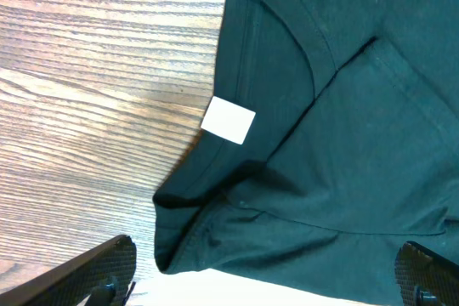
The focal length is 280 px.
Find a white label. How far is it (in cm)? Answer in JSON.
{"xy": [228, 118], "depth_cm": 21.2}
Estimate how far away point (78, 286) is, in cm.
6.8
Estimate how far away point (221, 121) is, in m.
0.212
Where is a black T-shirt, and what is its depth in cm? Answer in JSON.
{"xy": [384, 160], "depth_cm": 23.5}
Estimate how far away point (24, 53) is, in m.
0.190
